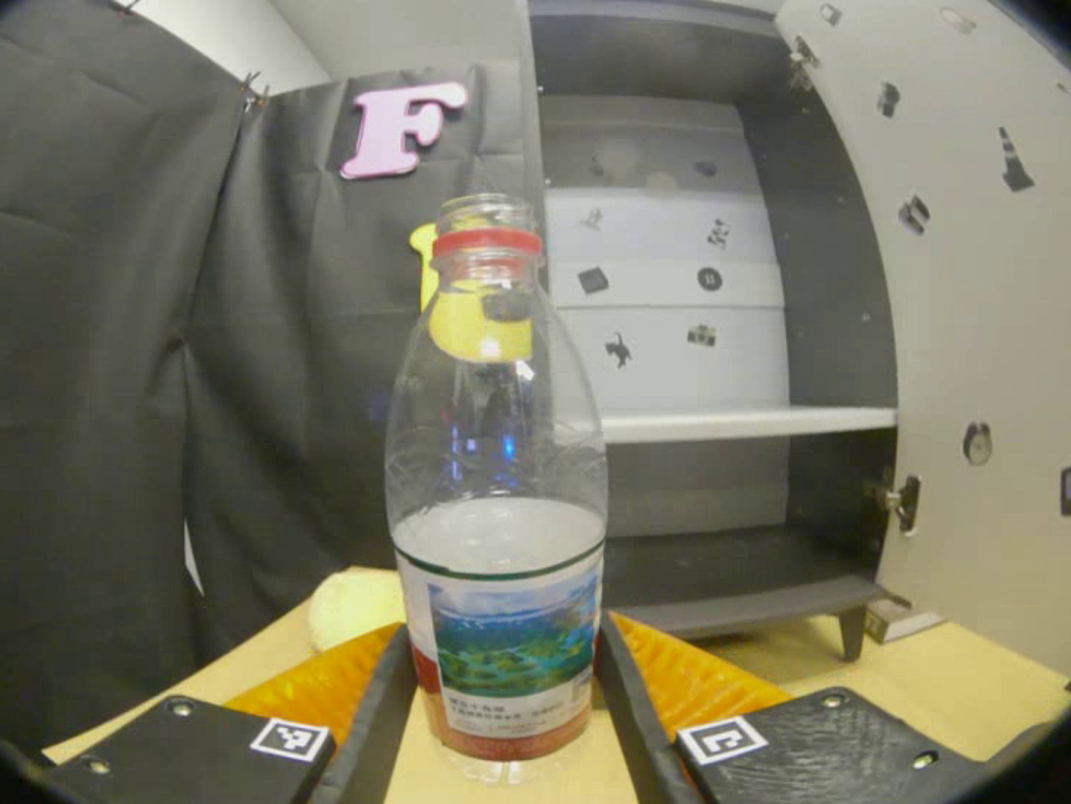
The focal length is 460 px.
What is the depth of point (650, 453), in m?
0.61
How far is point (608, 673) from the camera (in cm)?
11.1
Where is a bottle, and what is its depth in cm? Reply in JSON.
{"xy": [493, 426], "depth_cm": 10.8}
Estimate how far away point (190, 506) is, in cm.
83.4
